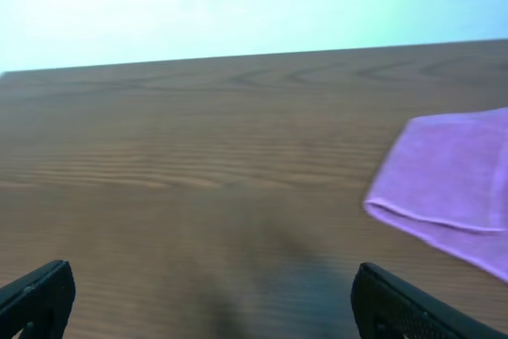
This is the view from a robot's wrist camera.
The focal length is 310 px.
Distance from the jaw tips to the purple microfibre cloth at (437, 196) along the approach axis? Use a full sentence.
Answer: Depth-wise, along the approach, the purple microfibre cloth at (437, 196) lies in front of the fingers by 17.3 cm.
Lateral offset, tool tip to the purple microfibre cloth at (437, 196)? Use a full sentence.
Answer: The lateral move that lines the hand up with the purple microfibre cloth at (437, 196) is 21.4 cm to the right.
